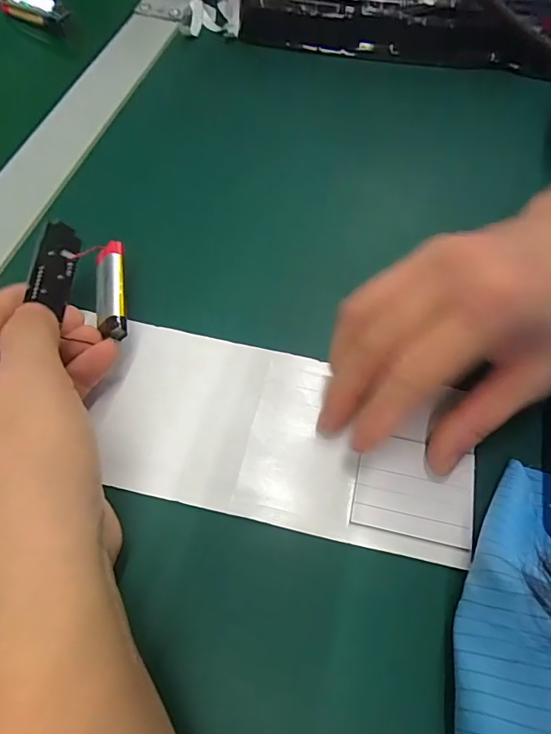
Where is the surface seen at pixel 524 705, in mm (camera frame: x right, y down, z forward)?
(72, 98, 132)

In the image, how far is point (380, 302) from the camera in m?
0.184

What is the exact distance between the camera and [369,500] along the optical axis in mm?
194

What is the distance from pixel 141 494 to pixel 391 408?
10.7 cm

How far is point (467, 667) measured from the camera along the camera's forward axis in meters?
0.147

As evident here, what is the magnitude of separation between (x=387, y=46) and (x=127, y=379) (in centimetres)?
32.4

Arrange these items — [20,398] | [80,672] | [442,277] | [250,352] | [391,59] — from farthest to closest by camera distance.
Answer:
1. [391,59]
2. [250,352]
3. [442,277]
4. [20,398]
5. [80,672]

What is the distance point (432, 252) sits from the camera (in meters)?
0.180

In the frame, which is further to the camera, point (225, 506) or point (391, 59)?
point (391, 59)

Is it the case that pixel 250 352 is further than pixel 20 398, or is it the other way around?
pixel 250 352

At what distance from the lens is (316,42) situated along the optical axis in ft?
1.188

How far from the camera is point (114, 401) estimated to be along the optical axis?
0.214 metres

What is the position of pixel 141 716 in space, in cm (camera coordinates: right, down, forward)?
(-3.7, 9.7, 13.0)

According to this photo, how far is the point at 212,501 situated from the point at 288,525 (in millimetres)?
32

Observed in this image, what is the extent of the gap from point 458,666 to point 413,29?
1.301ft

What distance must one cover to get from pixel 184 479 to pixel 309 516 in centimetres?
5.4

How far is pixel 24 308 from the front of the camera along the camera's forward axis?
19.1 cm

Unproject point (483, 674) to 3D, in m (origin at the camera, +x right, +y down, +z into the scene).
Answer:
(0.065, 0.096, 0.143)

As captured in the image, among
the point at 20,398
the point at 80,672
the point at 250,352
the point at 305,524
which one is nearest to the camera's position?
the point at 80,672

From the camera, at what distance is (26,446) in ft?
0.457

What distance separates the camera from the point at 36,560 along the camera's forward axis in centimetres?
12.9

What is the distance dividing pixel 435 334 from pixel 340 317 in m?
0.044

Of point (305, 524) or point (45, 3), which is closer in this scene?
point (305, 524)
